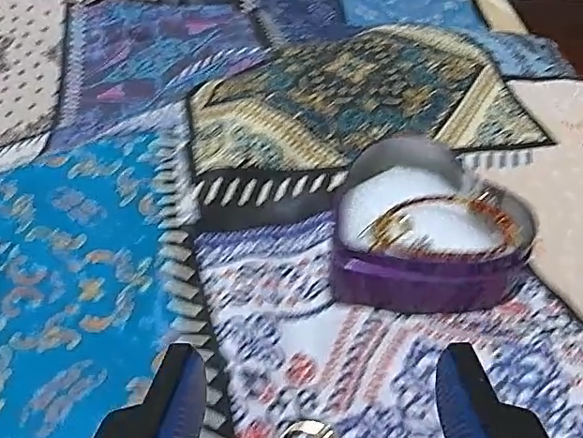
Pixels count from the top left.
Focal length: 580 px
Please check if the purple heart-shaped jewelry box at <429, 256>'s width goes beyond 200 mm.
no
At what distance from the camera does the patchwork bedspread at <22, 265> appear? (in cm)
Around 26.6 cm.
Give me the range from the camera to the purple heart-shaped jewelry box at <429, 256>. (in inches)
Roughly 9.5 in.
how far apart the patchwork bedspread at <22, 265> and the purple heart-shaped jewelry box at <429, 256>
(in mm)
Roughly 201 mm in a straight line.
